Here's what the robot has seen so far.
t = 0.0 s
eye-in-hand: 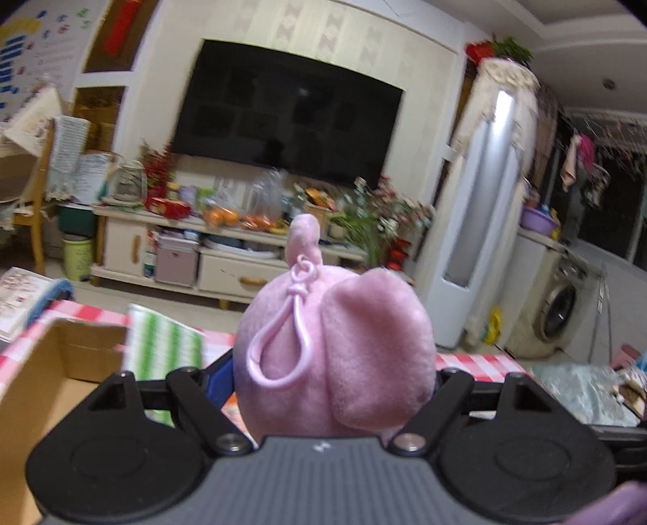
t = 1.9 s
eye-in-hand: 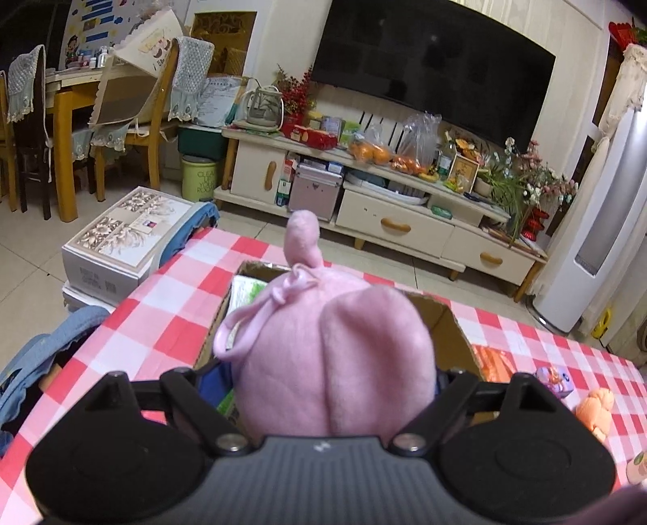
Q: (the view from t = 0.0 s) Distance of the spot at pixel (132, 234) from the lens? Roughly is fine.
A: That's 1.2 m.
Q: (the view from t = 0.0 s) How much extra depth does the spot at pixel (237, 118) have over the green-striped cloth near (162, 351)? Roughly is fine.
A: I'd say 1.1 m.
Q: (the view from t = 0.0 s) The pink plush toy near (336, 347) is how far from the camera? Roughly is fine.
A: 0.1 m, roughly.
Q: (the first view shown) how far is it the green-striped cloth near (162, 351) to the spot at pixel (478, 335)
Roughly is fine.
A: About 1.7 m, straight-line.
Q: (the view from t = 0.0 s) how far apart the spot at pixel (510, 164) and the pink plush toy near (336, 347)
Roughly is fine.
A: The distance is about 1.7 m.
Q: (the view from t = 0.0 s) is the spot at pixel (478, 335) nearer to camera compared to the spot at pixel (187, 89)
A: No.
